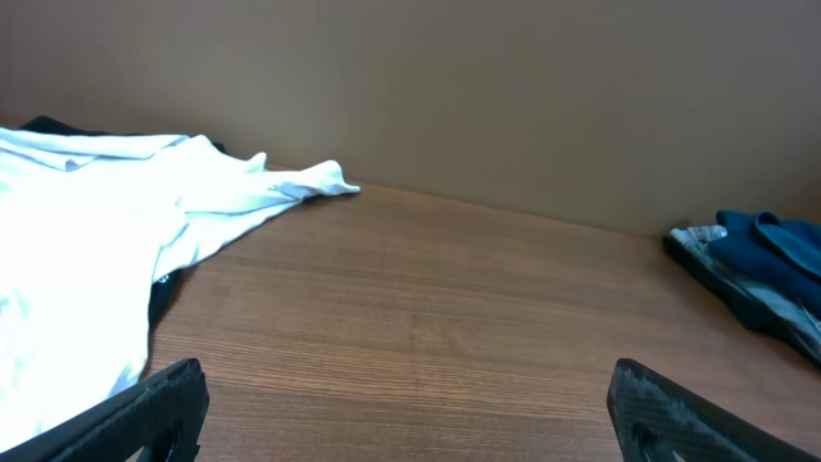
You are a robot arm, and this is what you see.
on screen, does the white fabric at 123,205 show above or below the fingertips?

above

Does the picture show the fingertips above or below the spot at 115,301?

below

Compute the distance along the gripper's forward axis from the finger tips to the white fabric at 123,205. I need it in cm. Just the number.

29.1

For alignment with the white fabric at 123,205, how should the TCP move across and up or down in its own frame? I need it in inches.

10.7 to the left; 3.1 down

